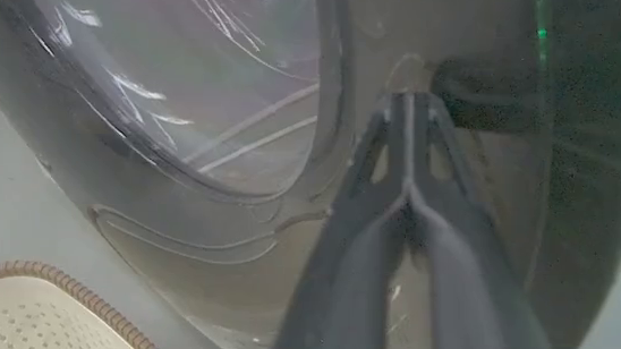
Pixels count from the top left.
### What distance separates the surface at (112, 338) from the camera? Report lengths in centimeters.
50.5 centimeters

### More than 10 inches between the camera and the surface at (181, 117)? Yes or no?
Yes

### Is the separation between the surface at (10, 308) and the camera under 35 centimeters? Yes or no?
No

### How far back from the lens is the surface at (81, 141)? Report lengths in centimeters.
37.5 centimeters

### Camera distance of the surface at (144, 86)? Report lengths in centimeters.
37.0 centimeters

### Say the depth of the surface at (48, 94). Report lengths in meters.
0.381 meters

